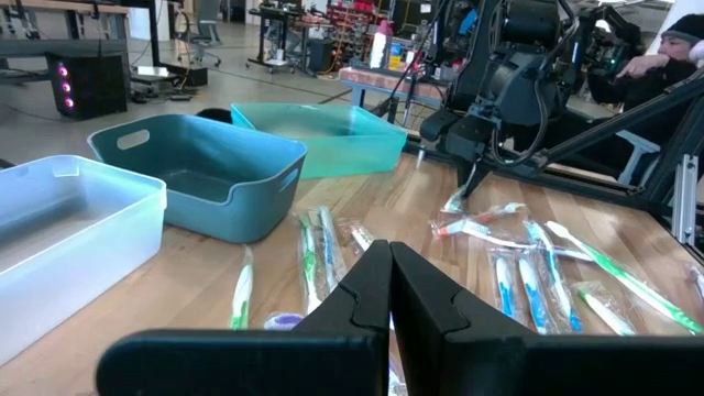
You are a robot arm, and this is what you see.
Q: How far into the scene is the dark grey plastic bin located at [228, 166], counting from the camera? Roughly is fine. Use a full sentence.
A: From the viewpoint of this photo, the dark grey plastic bin located at [228, 166] is 19 inches away.
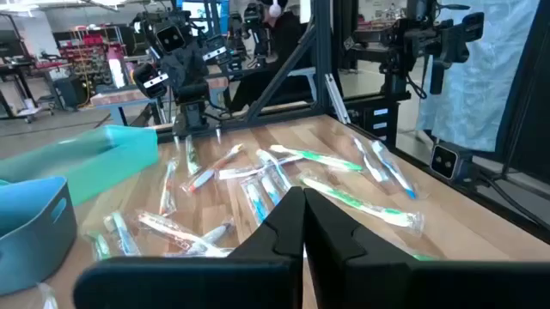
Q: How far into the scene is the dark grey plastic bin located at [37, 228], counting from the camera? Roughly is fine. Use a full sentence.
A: From the viewpoint of this photo, the dark grey plastic bin located at [37, 228] is 12 inches away.
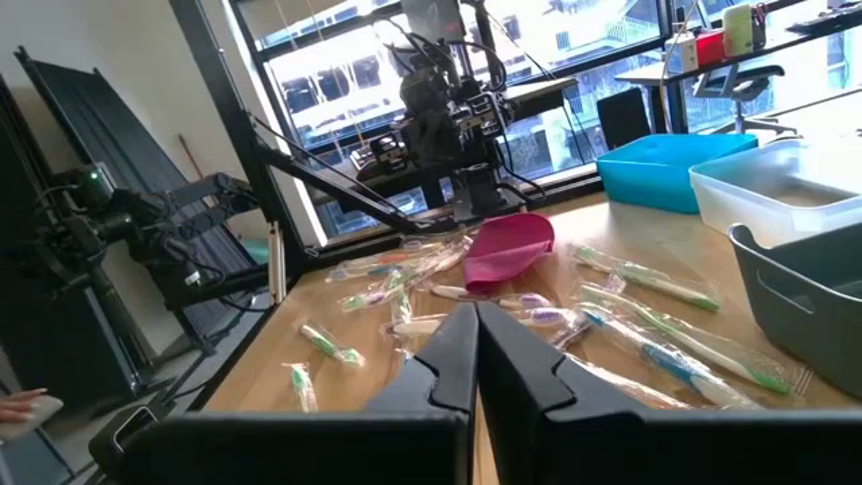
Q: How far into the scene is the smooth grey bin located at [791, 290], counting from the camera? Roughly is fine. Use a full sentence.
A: From the viewpoint of this photo, the smooth grey bin located at [791, 290] is 11 inches away.
